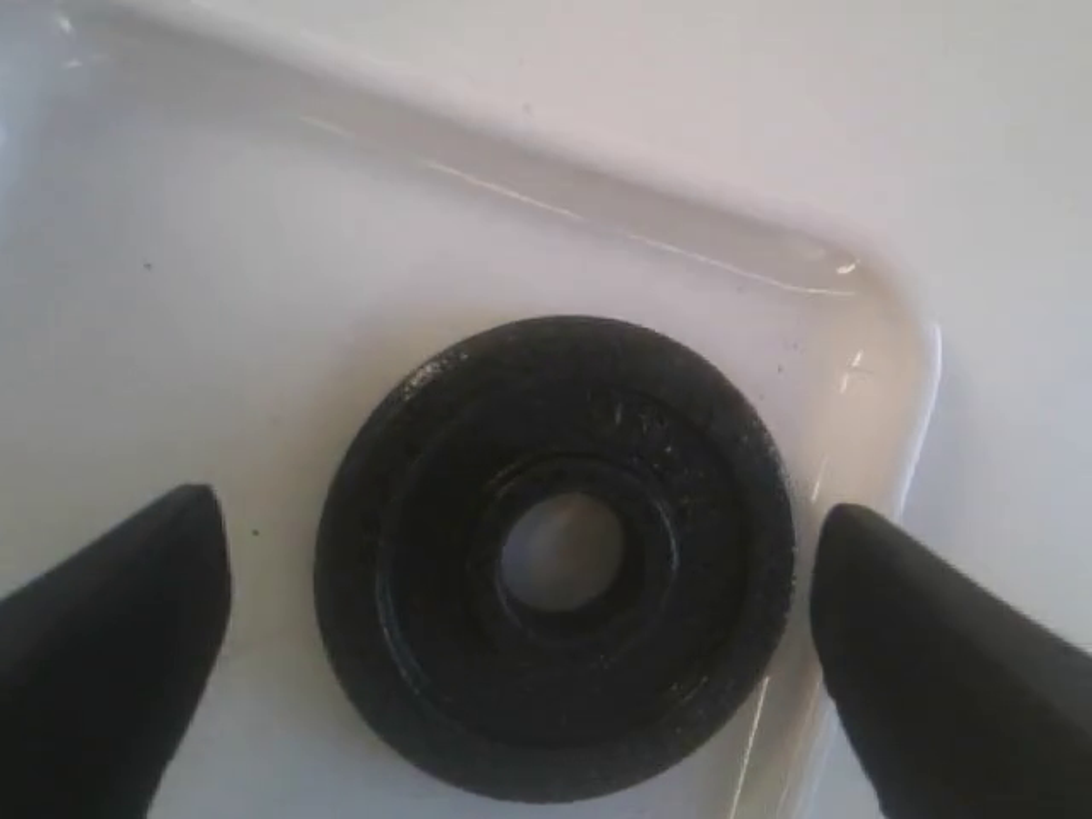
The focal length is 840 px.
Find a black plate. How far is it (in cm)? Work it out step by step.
Position in the image: (565, 391)
Endpoints: (314, 560), (792, 560)
Size in pixels = 792 - 314 = 478 px
Real size ≈ 9.2 cm
Depth = focal length * real size / size in pixels = 840 * 9.2 / 478 = 16.2 cm
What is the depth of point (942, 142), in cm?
18.7
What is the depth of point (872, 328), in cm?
18.3
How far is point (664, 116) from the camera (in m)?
0.17
